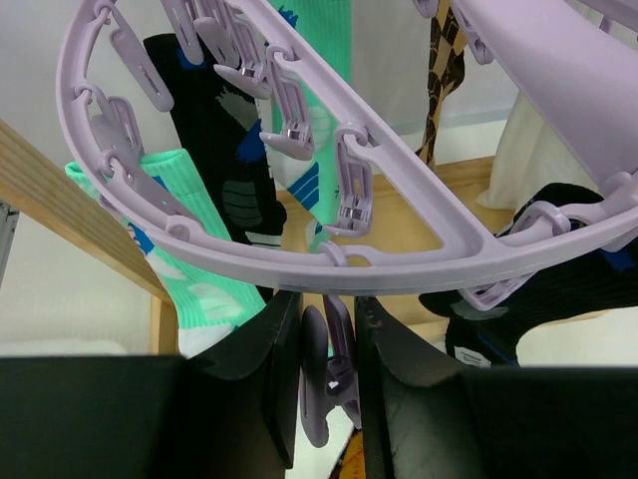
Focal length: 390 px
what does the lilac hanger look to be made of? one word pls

Plastic

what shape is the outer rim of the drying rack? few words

a curved arc

Distance, point (x=96, y=276) to the dangling lilac clip peg at (x=314, y=399)?

580 mm

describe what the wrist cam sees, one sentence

A black gripper is at a peg on a lilac clip hanger, with mint green and black socks hanging around it and light wood behind.

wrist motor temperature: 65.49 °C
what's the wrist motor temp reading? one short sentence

The wrist motor is at 65.49 °C.

